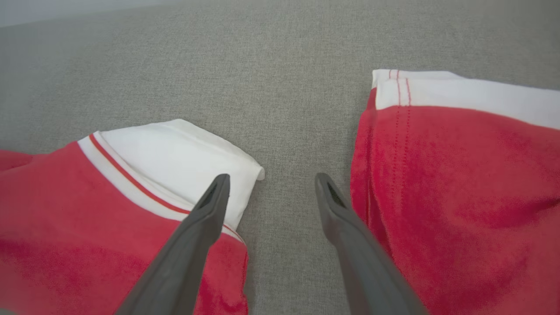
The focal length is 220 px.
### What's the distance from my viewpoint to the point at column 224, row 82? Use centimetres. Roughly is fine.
About 20 cm from the camera.

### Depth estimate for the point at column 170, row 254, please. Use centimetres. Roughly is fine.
Estimated at 6 cm.

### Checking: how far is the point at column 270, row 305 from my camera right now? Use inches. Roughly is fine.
Approximately 6 in.

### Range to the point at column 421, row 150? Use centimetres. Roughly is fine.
Depth: 11 cm.

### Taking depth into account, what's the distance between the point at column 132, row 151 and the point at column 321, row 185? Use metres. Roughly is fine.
It's about 0.15 m.

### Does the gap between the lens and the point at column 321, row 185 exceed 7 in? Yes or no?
no

